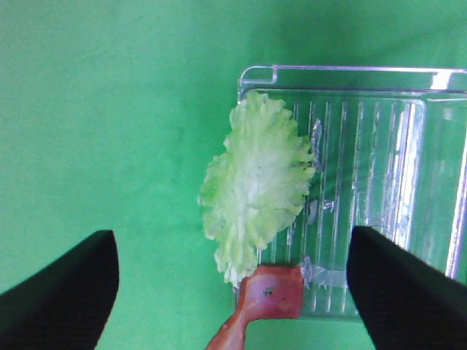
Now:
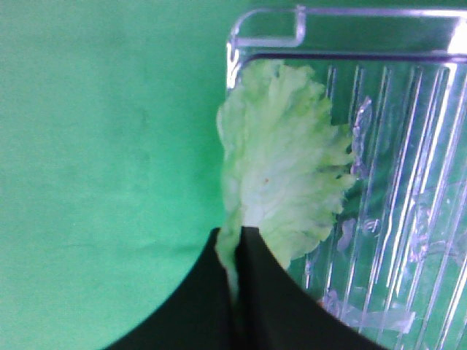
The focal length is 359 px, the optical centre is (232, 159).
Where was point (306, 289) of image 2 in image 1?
[288, 257]
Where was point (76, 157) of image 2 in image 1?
[135, 160]
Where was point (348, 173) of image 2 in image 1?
[310, 167]
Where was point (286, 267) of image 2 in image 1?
[274, 238]
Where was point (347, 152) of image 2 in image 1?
[309, 153]
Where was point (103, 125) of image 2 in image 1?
[155, 138]
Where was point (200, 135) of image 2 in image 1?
[216, 144]
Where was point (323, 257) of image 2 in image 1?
[299, 230]
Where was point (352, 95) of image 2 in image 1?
[309, 118]
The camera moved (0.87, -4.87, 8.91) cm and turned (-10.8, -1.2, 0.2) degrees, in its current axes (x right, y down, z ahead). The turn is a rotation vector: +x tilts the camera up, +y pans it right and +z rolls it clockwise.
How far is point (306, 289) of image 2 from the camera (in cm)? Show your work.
Match in image 1: (288, 257)
Lens distortion: small
Without the rotation = (288, 257) rotated by (10.8, 1.2, -0.2) degrees = (294, 187)
Shift in y = 187 - 289 = -102 px
Pixels from centre = 187 - 159 = 28 px
Depth = (focal length × move down - pixels from centre × move ahead) / shift = (359 × (-4.87) - 28 × 8.91) / (-102) = (-1748.33 - 249.48) / (-102) = -1997.81 / (-102) = 19.6 cm
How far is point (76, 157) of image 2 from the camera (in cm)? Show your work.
Match in image 1: (135, 160)
Lens distortion: small
Without the rotation = (135, 160) rotated by (10.8, 1.2, -0.2) degrees = (141, 92)
Shift in x = 141 - 76 = 65 px
Pixels from centre = 141 - 232 = -91 px
Depth = (focal length × move right - pixels from centre × move ahead) / shift = (359 × 0.87 - (-91) × 8.91) / 65 = (312.33 - (-810.81)) / 65 = 1123.14 / 65 = 17.3 cm
